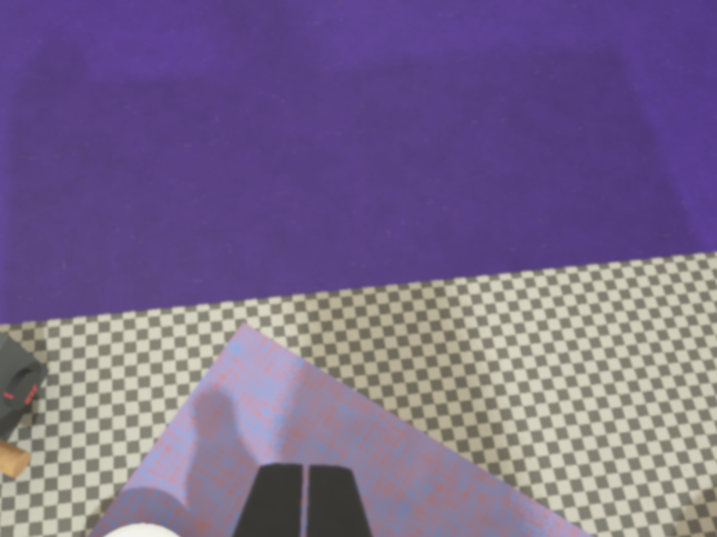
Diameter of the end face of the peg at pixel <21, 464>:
19 millimeters
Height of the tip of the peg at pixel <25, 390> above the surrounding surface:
6 millimeters
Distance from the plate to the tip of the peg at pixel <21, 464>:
35 millimeters
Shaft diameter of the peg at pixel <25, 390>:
31 millimeters
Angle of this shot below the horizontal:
62 degrees
